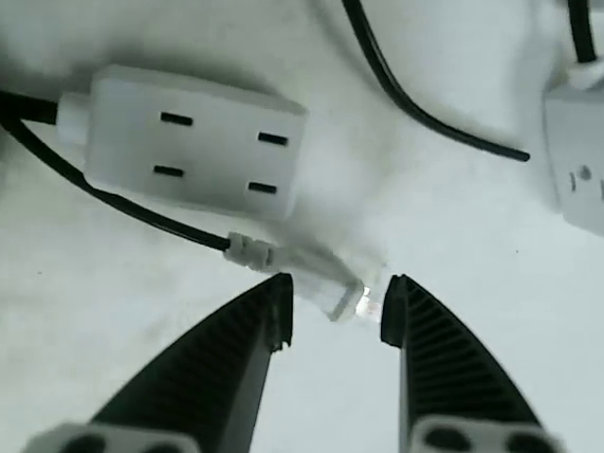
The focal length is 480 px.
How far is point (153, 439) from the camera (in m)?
0.075
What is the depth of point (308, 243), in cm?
15.8
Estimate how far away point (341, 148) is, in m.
0.151
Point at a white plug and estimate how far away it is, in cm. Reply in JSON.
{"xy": [184, 142], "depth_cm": 11.9}
